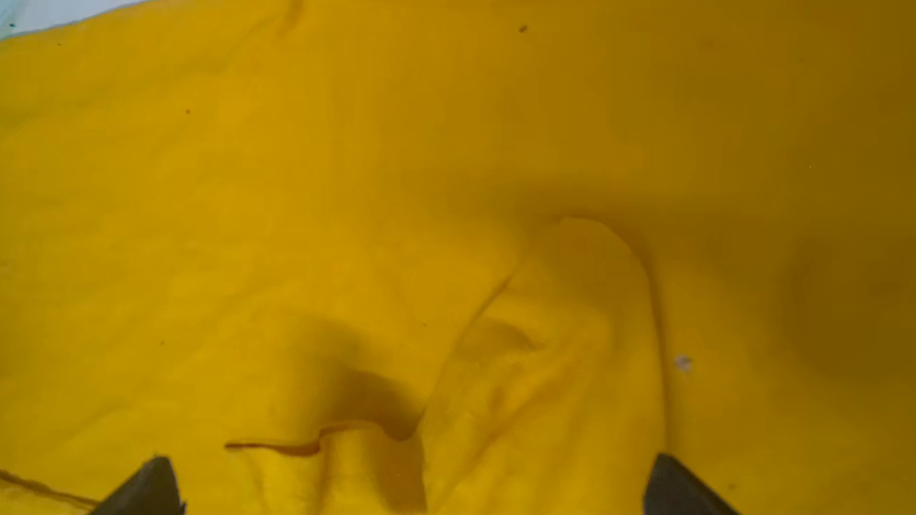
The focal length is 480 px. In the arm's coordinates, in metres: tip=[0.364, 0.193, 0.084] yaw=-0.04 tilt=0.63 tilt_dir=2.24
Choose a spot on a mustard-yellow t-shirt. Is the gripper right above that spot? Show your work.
Mustard-yellow t-shirt: pixel (710, 6)
Where the gripper would land: (484, 384)
Offset right in the picture ≈ 0.061 m
Offset up in the picture ≈ 0.102 m
Picture right, in the arm's axes = (cos(yaw), sin(yaw)) = (cos(-0.04), sin(-0.04)) = (0.999, -0.040)
Picture up, in the arm's axes = (-sin(yaw), cos(yaw)) = (0.040, 0.999)
Move = offset right × picture right + offset up × picture up = 0.061 × (0.999, -0.040) + 0.102 × (0.040, 0.999) = (0.065, 0.099) m
Goal = tip + move = (0.364, 0.193) + (0.065, 0.099) = (0.429, 0.292) m
Distance to move = √(0.065² + 0.099²) = 0.118 m
Lined up (within 0.02 m)? 0.118 ≥ 0.02, so no
